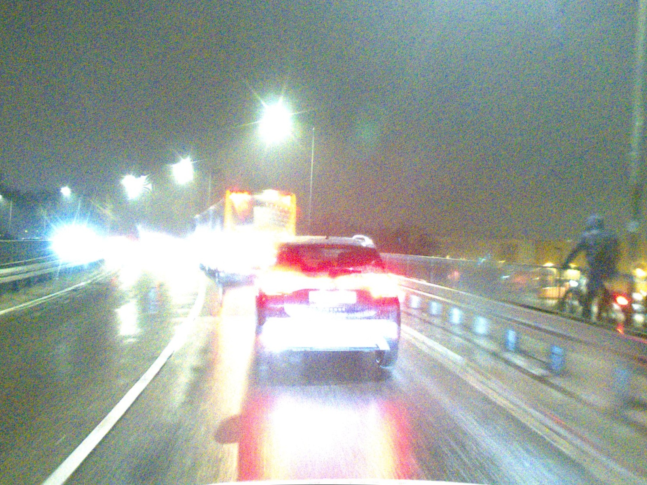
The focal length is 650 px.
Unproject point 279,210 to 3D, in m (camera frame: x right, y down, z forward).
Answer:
(-1.49, -1.04, 22.09)

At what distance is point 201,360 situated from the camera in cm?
837

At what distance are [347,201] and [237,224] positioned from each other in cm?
1513

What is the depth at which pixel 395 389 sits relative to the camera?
6973mm

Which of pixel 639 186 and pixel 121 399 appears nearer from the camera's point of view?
pixel 121 399

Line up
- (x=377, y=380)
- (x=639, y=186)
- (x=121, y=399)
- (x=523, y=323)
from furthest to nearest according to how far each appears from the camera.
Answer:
(x=639, y=186), (x=523, y=323), (x=377, y=380), (x=121, y=399)

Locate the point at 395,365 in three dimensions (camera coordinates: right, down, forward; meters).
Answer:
(0.77, 1.26, 6.99)

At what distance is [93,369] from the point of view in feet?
24.9

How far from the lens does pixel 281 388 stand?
674cm

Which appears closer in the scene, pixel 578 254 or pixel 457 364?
pixel 457 364

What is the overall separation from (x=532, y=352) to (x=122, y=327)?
22.5ft

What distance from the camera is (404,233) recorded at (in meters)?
7.12

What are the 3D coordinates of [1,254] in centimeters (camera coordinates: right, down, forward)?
(-1199, 44, 2425)

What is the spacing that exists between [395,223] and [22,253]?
79.3 ft

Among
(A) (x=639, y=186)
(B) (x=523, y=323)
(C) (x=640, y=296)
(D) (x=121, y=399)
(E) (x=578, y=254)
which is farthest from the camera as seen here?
(A) (x=639, y=186)

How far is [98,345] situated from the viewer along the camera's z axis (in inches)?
368

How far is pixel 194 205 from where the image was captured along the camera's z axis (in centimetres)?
7553

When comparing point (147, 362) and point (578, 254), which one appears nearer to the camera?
point (147, 362)

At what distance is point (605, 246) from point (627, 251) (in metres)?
0.32

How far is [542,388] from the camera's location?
6794 mm

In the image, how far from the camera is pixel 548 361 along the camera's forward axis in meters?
7.96

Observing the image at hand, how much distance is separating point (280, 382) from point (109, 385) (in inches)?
73.7

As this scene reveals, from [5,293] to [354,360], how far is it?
1155 centimetres
